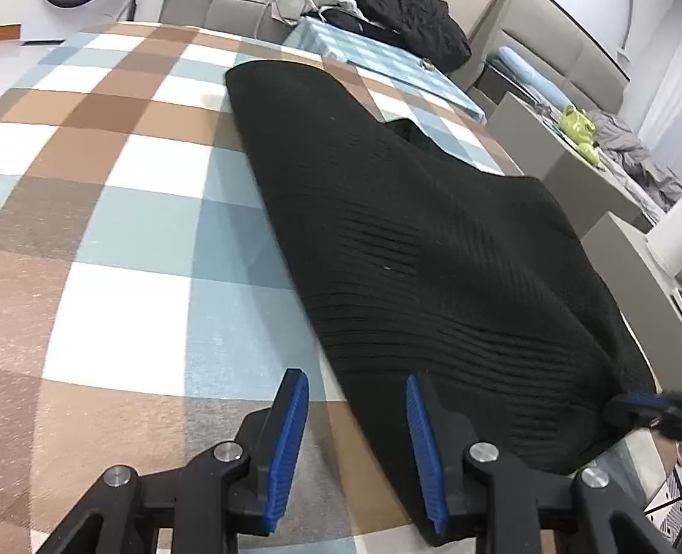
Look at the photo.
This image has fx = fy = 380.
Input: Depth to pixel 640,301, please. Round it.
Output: 42cm
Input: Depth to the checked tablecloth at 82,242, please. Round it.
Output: 16cm
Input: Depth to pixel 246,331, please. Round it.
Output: 17cm
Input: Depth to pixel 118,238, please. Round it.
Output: 17cm
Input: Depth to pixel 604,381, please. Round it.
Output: 21cm
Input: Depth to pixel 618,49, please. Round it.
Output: 202cm
